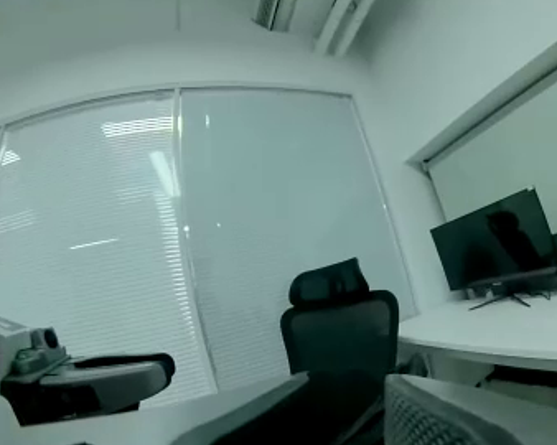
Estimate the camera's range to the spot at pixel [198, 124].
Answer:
roughly 145.5 centimetres
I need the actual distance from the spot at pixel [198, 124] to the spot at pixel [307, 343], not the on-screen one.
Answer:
roughly 131.9 centimetres
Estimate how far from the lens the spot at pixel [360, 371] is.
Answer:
roughly 78.4 centimetres
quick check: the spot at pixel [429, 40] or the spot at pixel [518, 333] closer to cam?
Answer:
the spot at pixel [518, 333]
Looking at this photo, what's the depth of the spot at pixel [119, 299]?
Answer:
roughly 106.5 centimetres
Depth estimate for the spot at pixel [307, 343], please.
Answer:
roughly 98.2 centimetres
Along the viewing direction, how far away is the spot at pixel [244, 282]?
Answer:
roughly 120.5 centimetres
